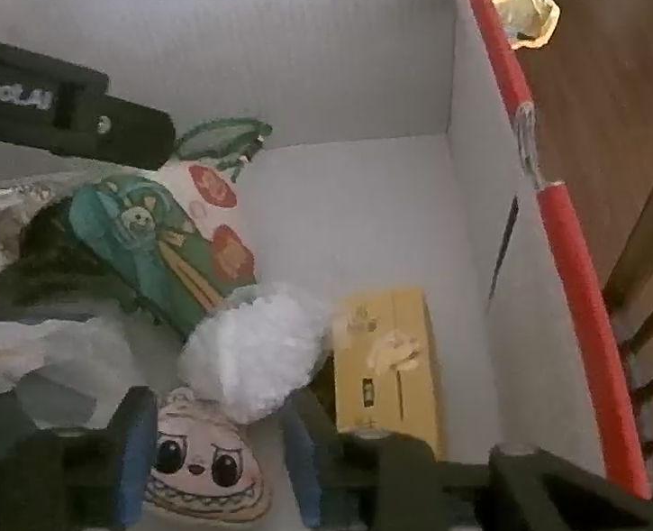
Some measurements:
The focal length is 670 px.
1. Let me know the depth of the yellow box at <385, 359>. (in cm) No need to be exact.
21
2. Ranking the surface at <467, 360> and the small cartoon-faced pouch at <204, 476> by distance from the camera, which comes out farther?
surface at <467, 360>
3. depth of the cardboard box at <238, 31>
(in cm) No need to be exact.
26
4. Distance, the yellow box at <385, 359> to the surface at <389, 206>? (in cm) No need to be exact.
10
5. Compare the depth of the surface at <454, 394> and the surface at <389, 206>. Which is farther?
surface at <389, 206>
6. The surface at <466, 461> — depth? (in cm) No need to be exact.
23
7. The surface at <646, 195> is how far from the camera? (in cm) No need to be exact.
124
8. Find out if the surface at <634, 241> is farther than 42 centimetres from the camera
Yes.
